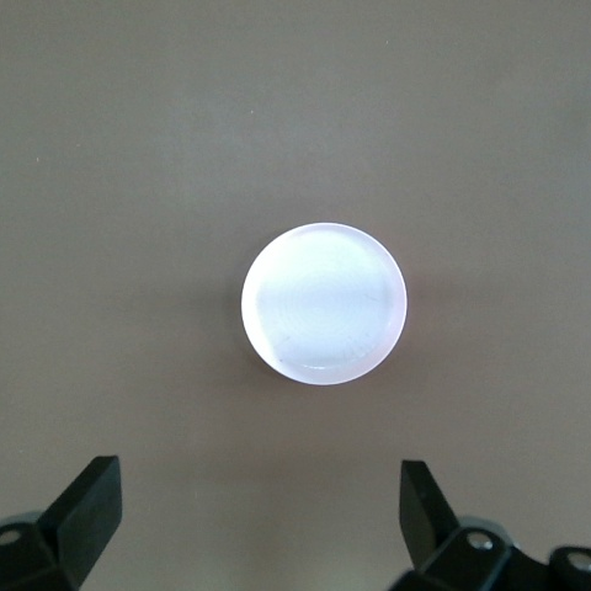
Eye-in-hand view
- offset from gripper axis to the pink plate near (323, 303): Right: 4.6 centimetres, up: 0.8 centimetres
- gripper approach offset of the pink plate: 38.8 centimetres
